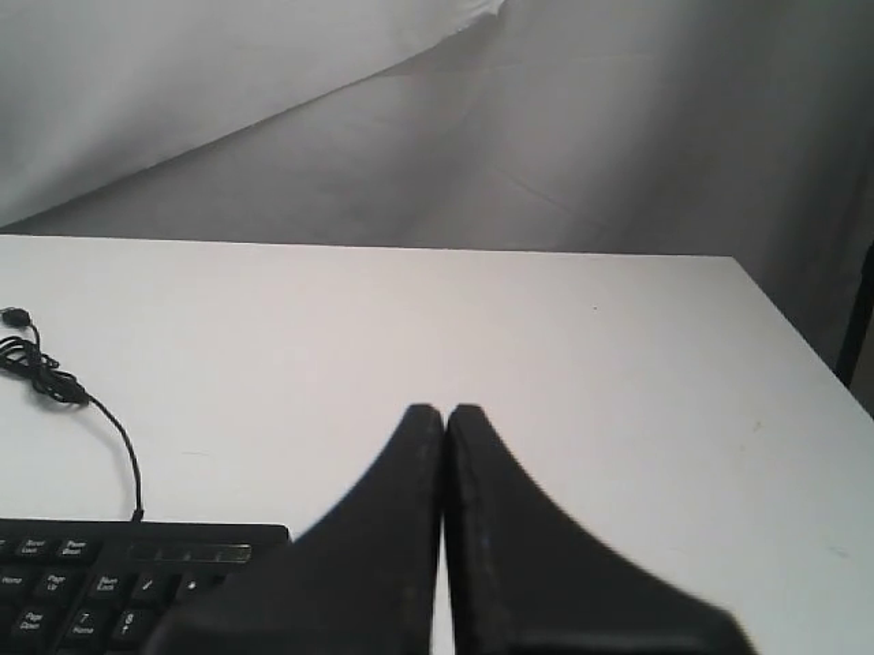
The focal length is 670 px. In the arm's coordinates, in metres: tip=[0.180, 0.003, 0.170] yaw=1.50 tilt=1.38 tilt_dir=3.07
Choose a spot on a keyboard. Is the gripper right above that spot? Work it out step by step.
Keyboard: at (86, 587)
Where the gripper would land: below the image
Error right in the image ≈ -0.153 m
Error up in the image ≈ 0.109 m
Image right, in the arm's axes = (cos(yaw), sin(yaw)) = (cos(1.50), sin(1.50)) = (0.071, 0.997)
Image up, in the arm's axes = (-sin(yaw), cos(yaw)) = (-0.997, 0.071)
Move = error right × image right + error up × image up = -0.153 × (0.071, 0.997) + 0.109 × (-0.997, 0.071) = (-0.120, -0.145) m
Goal = tip + move = (0.180, 0.003) + (-0.120, -0.145) = (0.060, -0.142) m
Distance to move = √((-0.120)² + (-0.145)²) = 0.188 m
Lined up (within 0.02 m)? 0.188 ≥ 0.02, so no
